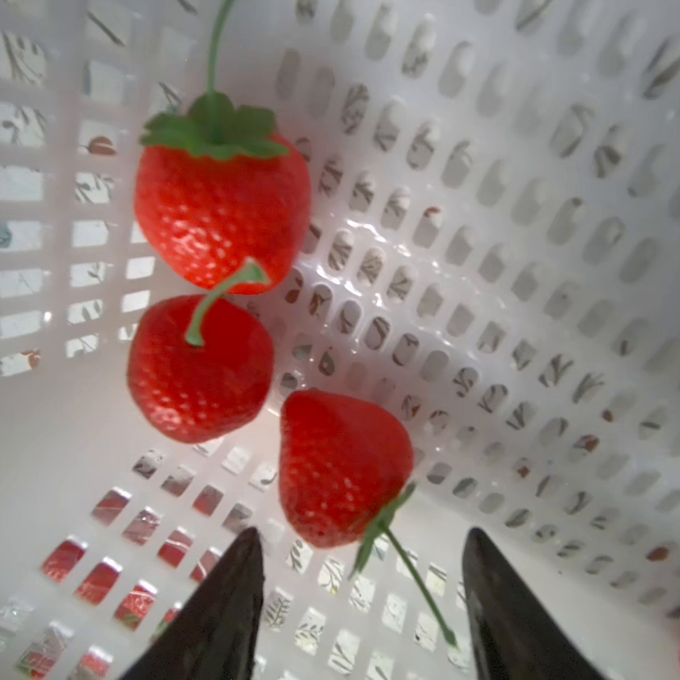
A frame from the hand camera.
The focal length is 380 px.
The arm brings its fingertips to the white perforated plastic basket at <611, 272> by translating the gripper 6.1cm to the right, 5.8cm up and 3.0cm forward.
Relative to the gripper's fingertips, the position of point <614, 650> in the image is lower.
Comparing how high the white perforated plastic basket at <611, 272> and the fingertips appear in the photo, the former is higher.
